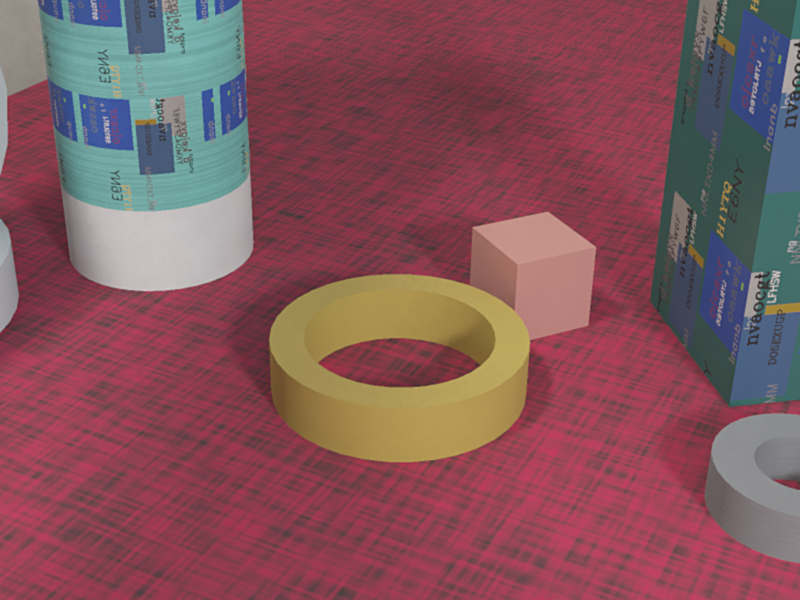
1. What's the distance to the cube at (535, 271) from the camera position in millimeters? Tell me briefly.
It's 535 millimetres away.
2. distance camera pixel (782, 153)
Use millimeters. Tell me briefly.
It's about 455 millimetres away.
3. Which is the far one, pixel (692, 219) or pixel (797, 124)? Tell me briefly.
Pixel (692, 219), by depth.
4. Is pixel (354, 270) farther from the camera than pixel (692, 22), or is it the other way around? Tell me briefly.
The more distant is pixel (354, 270).
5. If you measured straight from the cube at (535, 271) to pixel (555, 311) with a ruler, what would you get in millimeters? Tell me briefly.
Straight line: 25 millimetres.
